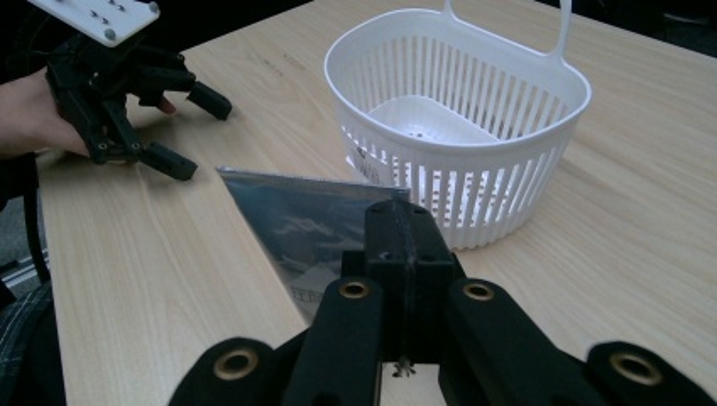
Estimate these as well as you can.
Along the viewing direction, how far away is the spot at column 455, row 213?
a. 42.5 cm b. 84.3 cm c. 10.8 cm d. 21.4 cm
d. 21.4 cm
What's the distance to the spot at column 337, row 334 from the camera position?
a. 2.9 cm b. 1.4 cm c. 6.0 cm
c. 6.0 cm
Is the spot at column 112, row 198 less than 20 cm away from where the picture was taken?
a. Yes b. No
b. No
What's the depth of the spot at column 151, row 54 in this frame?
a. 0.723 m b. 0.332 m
b. 0.332 m
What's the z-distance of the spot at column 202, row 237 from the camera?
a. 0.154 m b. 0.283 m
b. 0.283 m
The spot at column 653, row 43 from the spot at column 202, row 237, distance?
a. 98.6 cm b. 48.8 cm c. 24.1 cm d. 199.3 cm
b. 48.8 cm
